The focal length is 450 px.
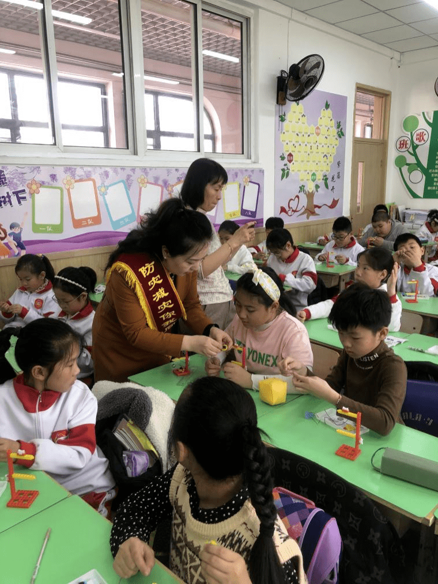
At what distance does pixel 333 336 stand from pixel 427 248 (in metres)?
3.78

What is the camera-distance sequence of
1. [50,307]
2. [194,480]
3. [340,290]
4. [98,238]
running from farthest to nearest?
1. [340,290]
2. [98,238]
3. [50,307]
4. [194,480]

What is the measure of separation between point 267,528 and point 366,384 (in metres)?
1.03

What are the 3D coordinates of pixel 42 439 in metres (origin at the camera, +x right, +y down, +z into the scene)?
(-0.53, 0.44, 1.34)

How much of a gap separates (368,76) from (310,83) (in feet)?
7.41

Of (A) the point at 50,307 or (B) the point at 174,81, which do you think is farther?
(B) the point at 174,81

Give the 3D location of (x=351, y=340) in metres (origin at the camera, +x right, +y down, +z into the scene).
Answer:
(0.50, 0.18, 1.67)

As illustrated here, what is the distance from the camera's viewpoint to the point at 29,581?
91 cm

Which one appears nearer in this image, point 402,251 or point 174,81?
point 402,251

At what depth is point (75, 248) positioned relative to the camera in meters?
3.85

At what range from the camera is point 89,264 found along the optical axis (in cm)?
396

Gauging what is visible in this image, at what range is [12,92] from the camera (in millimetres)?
3543

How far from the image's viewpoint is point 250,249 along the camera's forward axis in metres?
5.13

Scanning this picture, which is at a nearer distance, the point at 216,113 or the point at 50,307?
the point at 50,307

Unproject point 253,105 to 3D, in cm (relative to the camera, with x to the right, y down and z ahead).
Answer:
(40, -216, 515)

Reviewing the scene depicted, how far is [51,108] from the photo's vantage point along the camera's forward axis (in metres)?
3.66

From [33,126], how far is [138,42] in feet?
4.16

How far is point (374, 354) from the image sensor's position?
167 cm

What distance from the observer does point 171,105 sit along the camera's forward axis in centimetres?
464

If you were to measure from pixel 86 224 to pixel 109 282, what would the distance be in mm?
2227

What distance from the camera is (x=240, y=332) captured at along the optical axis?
216cm

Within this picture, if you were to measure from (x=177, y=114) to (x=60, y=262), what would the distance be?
6.75 ft

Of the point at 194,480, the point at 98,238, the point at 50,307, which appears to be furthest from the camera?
the point at 98,238
